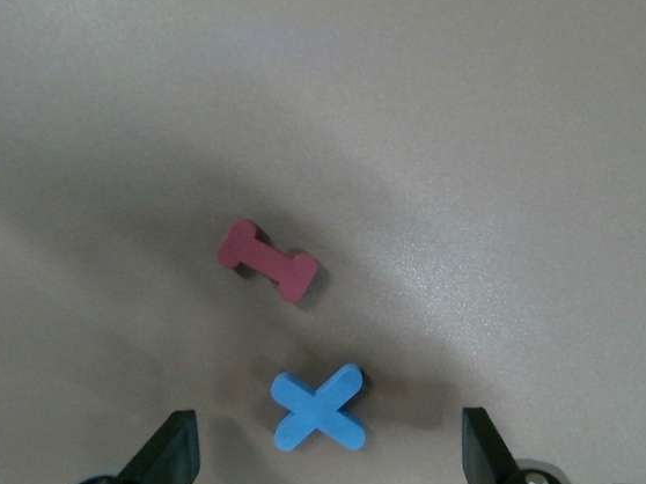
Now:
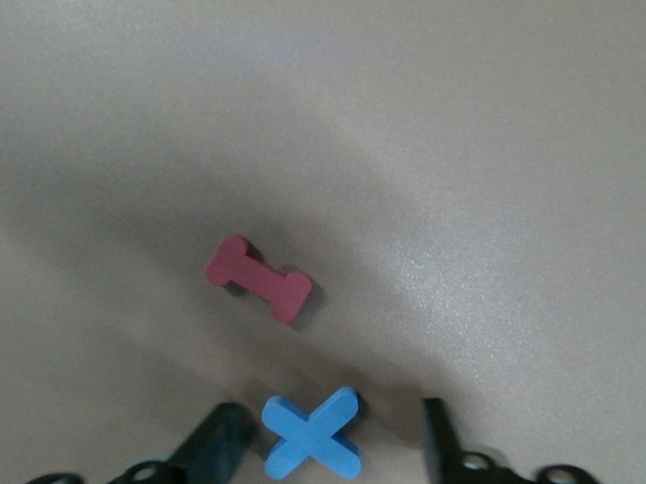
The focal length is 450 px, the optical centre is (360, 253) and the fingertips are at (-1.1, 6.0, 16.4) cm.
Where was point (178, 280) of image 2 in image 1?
[189, 264]
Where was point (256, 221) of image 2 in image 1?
[263, 207]
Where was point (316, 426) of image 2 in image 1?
[323, 400]
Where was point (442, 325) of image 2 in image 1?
[442, 305]
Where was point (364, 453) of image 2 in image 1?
[367, 425]
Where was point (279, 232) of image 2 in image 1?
[285, 217]
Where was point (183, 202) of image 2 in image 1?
[194, 189]
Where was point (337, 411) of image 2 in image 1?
[343, 386]
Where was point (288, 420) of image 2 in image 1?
[296, 395]
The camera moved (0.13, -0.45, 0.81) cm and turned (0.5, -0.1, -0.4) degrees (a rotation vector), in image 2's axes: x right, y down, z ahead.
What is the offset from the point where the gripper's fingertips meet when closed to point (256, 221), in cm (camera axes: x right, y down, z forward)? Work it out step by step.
Match in image 1: (263, 207)
Lens distortion: small
Without the rotation = (263, 207) rotated by (-0.5, 0.1, 0.4) degrees = (264, 210)
Disparity in y = 210 - 221 = -11 px
Pixels from centre = 210 - 253 = -43 px
Depth = (focal length × move down - pixels from centre × move ahead) / disparity = (450 × (-0.45) - (-43) × 0.81) / (-11) = (-202.5 - (-34.83)) / (-11) = -167.67 / (-11) = 15.2 cm
Right of the camera = (x - centre x) × depth / focal length = (256 - 360) × 15.2 / 450 = -3.5 cm
Down from the camera = (y - centre y) × depth / focal length = (221 - 253) × 15.2 / 450 = -1.1 cm
From the fingertips = (right, down, depth) - fingertips = (-3.5, -1.1, 15.2) - (-1.1, 6.0, 16.4) = (-2.4, -7.1, -1.2) cm
Between the fingers? no
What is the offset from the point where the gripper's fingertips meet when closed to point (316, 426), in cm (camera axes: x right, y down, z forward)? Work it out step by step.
Match in image 1: (323, 400)
Lens distortion: small
Without the rotation = (323, 400) rotated by (-0.5, 0.1, 0.4) degrees = (323, 404)
Disparity in y = 404 - 426 = -22 px
Pixels from centre = 404 - 253 = 151 px
Depth = (focal length × move down - pixels from centre × move ahead) / disparity = (450 × (-0.45) - 151 × 0.81) / (-22) = (-202.5 - 122.31) / (-22) = -324.81 / (-22) = 14.8 cm
Right of the camera = (x - centre x) × depth / focal length = (316 - 360) × 14.8 / 450 = -1.4 cm
Down from the camera = (y - centre y) × depth / focal length = (426 - 253) × 14.8 / 450 = 5.7 cm
From the fingertips = (right, down, depth) - fingertips = (-1.4, 5.7, 14.8) - (-1.1, 6.0, 16.4) = (-0.3, -0.3, -1.6) cm
Between the fingers? yes
